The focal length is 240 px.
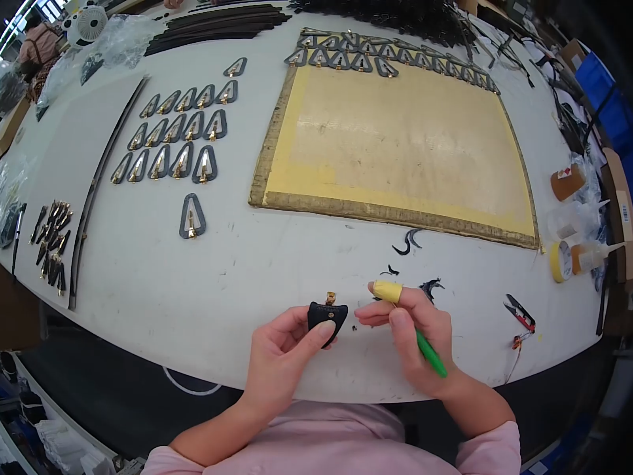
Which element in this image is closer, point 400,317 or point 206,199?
point 400,317

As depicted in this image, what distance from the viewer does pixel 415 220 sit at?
31.3cm

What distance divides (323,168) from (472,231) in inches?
9.50

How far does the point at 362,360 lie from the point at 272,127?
0.35m

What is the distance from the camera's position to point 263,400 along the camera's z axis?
0.619ft

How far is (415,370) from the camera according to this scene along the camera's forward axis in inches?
7.57

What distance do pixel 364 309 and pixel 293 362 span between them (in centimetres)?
9.0

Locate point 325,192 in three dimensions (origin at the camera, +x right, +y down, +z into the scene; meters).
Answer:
(0.012, -0.058, 0.315)

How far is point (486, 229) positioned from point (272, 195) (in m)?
0.33

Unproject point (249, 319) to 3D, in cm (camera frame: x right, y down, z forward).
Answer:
(-8.0, 10.2, 28.0)

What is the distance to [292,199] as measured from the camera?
1.024 ft

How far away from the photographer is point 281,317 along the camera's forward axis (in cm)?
23.5

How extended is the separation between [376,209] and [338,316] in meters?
0.15

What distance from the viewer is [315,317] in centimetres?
23.7

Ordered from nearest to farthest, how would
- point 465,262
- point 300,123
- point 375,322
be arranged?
1. point 375,322
2. point 465,262
3. point 300,123

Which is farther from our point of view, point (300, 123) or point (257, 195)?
point (300, 123)

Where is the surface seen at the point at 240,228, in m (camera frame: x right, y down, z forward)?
(-0.101, -0.012, 0.312)

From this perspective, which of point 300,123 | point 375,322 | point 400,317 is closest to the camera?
point 400,317

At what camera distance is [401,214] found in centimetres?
31.4

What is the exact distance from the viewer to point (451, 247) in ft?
1.02

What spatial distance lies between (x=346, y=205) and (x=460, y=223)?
0.572 ft

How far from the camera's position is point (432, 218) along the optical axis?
1.026 feet
